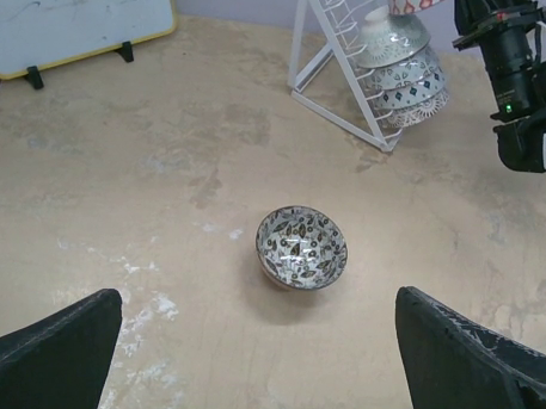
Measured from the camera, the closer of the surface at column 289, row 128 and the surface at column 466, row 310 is the surface at column 466, row 310.
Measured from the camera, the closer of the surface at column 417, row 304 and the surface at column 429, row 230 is the surface at column 417, row 304.
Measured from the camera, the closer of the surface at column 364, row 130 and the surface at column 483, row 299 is the surface at column 483, row 299.
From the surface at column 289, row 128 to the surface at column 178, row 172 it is 0.204 meters.
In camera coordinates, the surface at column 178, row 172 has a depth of 0.663 meters.
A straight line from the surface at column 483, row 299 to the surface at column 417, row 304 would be 0.621 meters long.
